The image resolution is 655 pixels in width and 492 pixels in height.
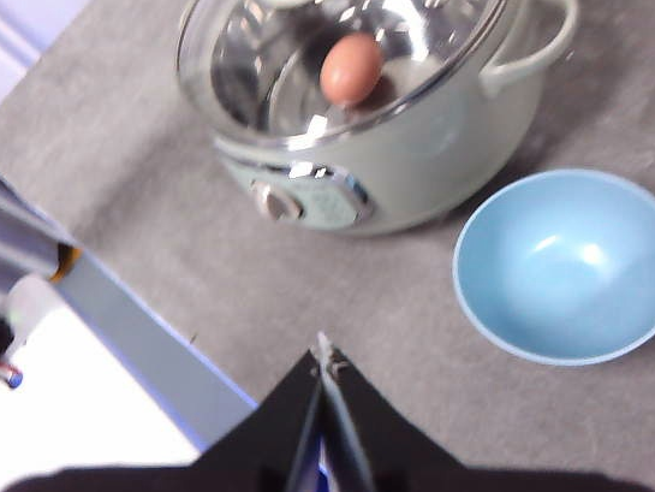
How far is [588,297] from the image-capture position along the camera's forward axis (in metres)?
0.337

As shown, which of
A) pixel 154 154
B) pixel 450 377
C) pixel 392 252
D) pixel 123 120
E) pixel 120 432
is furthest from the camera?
pixel 123 120

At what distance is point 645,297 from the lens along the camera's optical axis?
0.309 meters

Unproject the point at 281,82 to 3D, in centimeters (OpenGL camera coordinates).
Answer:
(-3.8, 13.6, -45.5)

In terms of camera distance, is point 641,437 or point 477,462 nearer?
point 641,437

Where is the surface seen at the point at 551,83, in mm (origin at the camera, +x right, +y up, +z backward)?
(172, 125, -424)

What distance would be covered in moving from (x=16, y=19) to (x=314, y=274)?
1.199 m

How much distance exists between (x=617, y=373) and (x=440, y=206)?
0.149 m

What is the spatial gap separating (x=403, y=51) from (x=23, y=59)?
3.884 ft

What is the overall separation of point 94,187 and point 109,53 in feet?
0.699

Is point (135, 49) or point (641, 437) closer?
point (641, 437)

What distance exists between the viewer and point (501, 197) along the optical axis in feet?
1.136

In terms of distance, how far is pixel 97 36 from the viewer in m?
0.732

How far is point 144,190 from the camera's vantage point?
1.837ft

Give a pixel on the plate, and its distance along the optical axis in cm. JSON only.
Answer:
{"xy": [570, 265], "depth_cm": 35.0}

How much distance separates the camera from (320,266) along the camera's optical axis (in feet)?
1.432

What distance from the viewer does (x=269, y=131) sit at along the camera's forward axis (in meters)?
0.428

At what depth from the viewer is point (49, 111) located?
69.8cm
